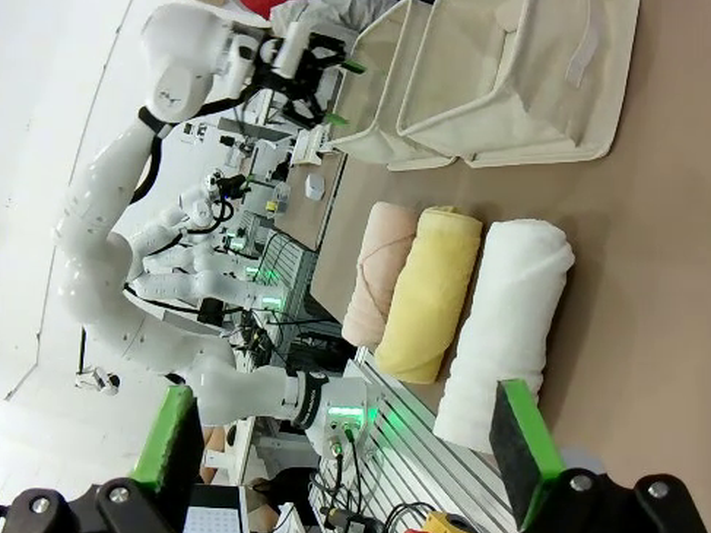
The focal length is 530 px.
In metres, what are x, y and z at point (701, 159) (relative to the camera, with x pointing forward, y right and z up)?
(0.352, 0.274, 0.083)

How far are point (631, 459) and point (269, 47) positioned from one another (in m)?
0.68

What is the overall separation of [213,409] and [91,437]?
3730mm

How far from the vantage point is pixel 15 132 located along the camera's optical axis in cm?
392.8

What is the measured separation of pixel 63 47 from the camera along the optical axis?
3.86m

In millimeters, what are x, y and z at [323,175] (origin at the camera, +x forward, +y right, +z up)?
(2190, -134, 378)

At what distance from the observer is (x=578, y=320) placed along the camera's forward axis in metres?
0.45

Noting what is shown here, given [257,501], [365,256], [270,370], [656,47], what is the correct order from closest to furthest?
1. [656,47]
2. [365,256]
3. [270,370]
4. [257,501]

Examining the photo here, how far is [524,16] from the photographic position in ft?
1.32

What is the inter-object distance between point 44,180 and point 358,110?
4.30 meters

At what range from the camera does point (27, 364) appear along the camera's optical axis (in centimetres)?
446.9

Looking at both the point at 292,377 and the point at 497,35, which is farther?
the point at 292,377

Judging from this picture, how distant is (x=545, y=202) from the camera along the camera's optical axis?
540 millimetres

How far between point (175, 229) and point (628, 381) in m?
2.10

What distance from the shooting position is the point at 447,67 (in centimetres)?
68.3

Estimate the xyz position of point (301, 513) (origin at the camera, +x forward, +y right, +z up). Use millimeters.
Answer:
(1383, -153, -697)

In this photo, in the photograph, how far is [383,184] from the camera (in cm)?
101.2

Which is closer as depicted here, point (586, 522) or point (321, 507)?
point (586, 522)

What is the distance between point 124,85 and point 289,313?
328.0 cm

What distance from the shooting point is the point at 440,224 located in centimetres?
61.9

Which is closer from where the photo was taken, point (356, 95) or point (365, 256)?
point (365, 256)

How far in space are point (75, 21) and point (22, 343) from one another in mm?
3041

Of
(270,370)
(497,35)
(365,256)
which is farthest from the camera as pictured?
(270,370)
